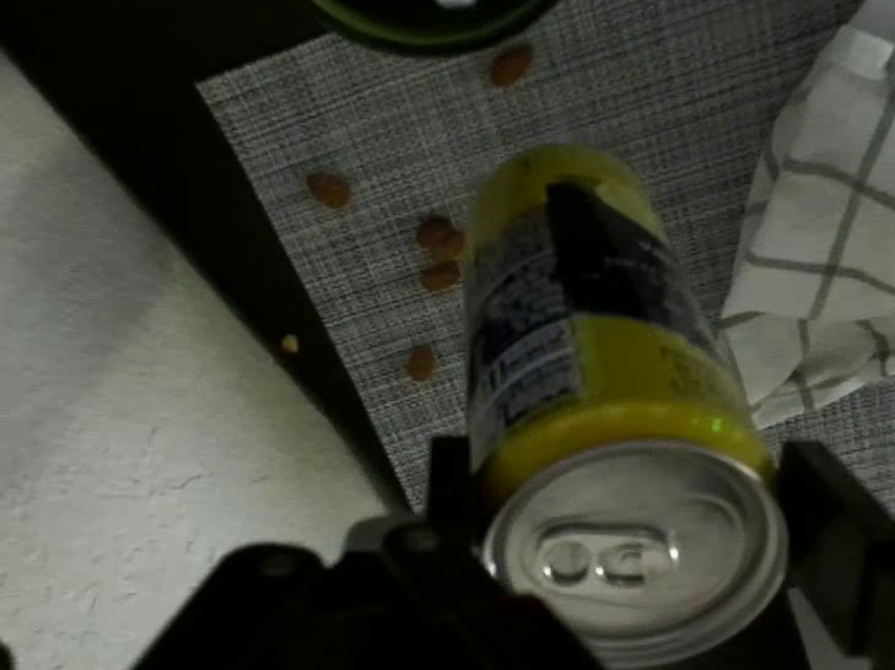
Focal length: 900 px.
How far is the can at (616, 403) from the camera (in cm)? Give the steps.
Actual size ~ 4.9 cm
Opposite edges: (467, 432), (738, 380)
Apparent size = sqrt((738 - 467)**2 + (432 - 380)**2) = 276 px
Depth = focal length * actual size / apparent size = 900 * 4.9 / 276 = 16.0 cm
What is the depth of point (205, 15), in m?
0.328
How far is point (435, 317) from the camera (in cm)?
40.4
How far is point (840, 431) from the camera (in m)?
0.433
